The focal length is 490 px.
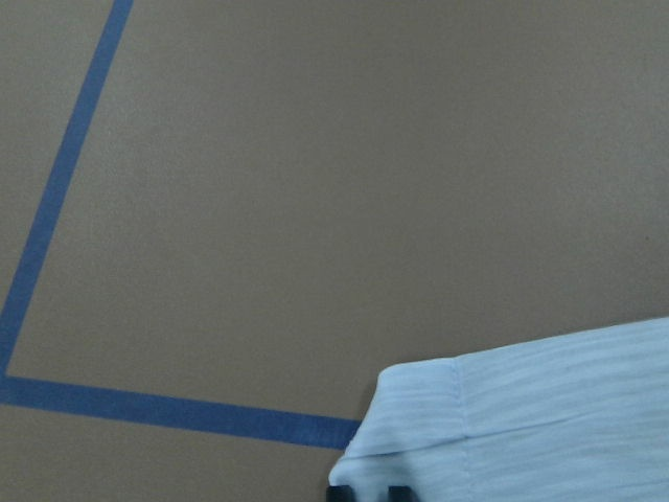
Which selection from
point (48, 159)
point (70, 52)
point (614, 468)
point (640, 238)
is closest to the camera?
point (614, 468)

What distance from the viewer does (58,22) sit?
0.24m

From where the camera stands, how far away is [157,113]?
0.22 metres

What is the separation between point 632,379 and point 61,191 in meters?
0.23

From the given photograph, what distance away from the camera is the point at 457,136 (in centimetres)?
20.4

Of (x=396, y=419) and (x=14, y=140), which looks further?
(x=14, y=140)

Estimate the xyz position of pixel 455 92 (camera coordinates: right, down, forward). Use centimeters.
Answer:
(5.2, -7.0, 21.2)

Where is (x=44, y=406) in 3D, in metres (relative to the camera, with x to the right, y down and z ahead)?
(-0.105, 0.055, 0.175)

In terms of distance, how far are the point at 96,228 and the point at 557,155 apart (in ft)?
0.63

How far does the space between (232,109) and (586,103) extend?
0.15 meters

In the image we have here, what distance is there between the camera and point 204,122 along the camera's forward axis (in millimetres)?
215

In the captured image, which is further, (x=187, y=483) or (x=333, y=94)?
(x=333, y=94)

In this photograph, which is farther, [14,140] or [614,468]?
[14,140]

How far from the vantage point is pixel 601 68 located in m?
0.21

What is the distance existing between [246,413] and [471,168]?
0.13 meters

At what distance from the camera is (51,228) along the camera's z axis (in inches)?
7.89

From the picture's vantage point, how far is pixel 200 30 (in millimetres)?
234

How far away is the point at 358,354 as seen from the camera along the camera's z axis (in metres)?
0.17

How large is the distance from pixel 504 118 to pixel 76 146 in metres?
0.19

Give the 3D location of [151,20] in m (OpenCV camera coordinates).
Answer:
(-0.090, -0.115, 0.238)

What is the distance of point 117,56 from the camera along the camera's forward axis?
23.1cm

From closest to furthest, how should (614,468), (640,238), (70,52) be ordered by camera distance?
(614,468)
(640,238)
(70,52)

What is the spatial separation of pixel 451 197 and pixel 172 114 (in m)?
0.13
